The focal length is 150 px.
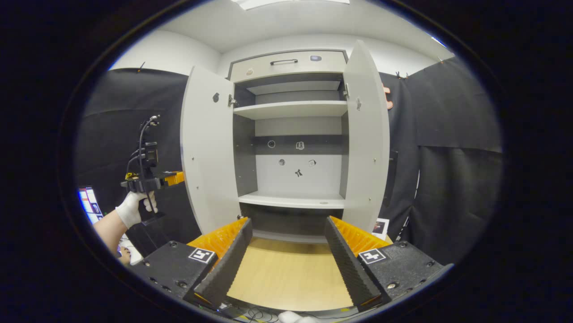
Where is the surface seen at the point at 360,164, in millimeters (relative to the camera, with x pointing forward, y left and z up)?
(372, -209, 1)

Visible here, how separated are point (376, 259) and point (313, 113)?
69.0 centimetres

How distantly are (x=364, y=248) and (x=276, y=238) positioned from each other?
0.718 m

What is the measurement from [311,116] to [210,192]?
67.5cm

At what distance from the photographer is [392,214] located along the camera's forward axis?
0.911 m

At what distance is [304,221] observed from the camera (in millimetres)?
783

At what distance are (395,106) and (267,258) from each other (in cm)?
146.5

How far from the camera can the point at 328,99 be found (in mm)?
709

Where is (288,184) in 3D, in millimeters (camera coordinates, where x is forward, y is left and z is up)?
(880, -10, -138)

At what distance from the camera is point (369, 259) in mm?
59

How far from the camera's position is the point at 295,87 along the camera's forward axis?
0.659 meters

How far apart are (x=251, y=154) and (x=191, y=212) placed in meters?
0.643

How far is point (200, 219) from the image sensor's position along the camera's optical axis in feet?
1.239

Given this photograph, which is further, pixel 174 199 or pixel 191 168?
pixel 174 199

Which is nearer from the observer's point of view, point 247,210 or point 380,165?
point 380,165

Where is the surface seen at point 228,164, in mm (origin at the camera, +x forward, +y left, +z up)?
(561, 247, 3)

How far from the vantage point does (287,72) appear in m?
0.455

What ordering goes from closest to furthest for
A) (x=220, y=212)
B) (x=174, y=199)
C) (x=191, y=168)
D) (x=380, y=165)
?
(x=380, y=165)
(x=191, y=168)
(x=220, y=212)
(x=174, y=199)

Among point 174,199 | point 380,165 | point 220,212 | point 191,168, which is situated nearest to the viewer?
point 380,165

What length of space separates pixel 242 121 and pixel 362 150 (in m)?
0.569

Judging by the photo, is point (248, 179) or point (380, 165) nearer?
point (380, 165)

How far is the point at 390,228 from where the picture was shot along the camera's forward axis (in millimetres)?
937

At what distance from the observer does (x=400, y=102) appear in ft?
2.525
